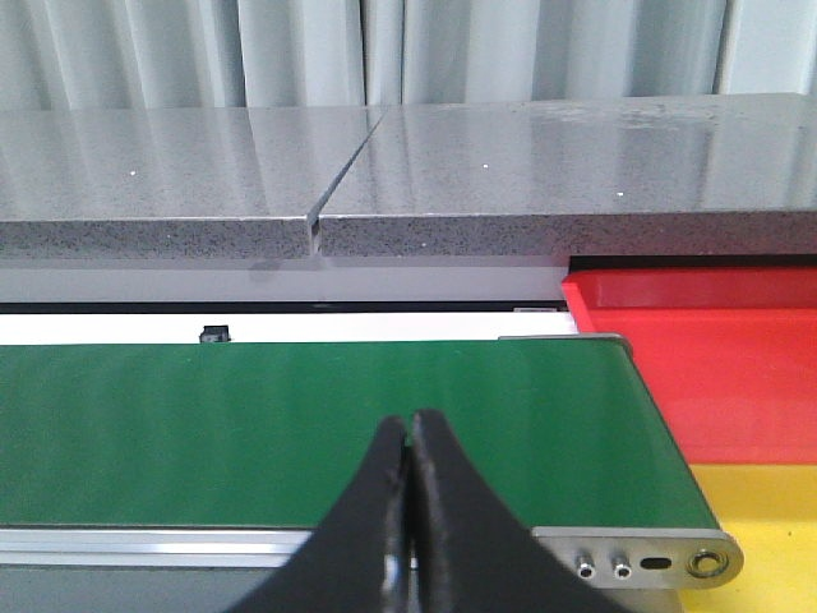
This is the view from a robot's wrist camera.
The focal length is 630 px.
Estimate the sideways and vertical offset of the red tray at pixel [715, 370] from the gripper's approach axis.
Right: 0.222 meters / down: 0.147 meters.
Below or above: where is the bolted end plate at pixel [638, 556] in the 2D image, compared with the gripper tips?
Below.
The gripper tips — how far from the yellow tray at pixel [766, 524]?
0.297 meters.
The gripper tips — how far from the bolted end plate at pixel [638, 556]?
0.172 meters.
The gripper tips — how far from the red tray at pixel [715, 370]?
0.415 meters.
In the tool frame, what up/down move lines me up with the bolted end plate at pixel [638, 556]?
Down: 0.111 meters.
